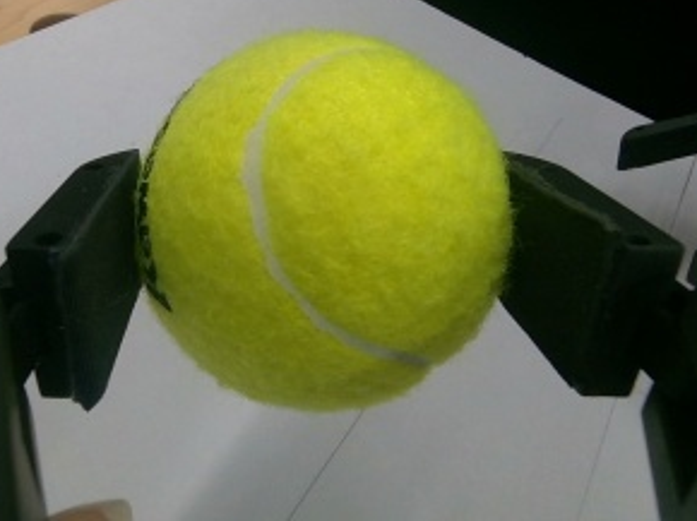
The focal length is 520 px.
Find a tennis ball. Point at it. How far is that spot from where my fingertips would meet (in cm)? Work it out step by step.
Where the fingertips would meet: pixel (304, 210), depth ≈ 10.8 cm
Tennis ball: pixel (325, 214), depth ≈ 7.8 cm
Forward = object depth - fingertip depth = 7.8 - 10.8 = -3.0 cm
Right of the fingertips ≈ 0.2 cm
Down from the fingertips ≈ 0.2 cm
Distance = sqrt(forward^2 + right^2 + down^2) = sqrt((-3.0)^2 + 0.2^2 + 0.2^2) = 3.0 cm
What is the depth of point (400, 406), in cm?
22.6
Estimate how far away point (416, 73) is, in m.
0.088
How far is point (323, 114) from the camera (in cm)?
8.0
